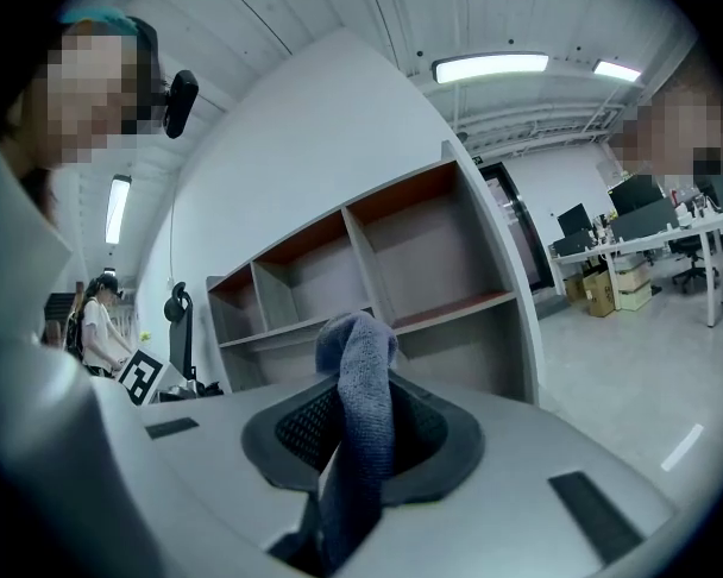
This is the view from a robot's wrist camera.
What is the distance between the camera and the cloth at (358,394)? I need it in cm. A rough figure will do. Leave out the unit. 8
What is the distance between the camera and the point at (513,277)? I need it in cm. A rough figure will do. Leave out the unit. 25
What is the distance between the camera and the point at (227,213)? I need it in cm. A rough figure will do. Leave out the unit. 72
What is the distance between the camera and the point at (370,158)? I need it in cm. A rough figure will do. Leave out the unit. 47
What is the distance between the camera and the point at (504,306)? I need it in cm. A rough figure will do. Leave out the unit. 31
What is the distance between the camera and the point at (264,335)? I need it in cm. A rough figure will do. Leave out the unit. 45
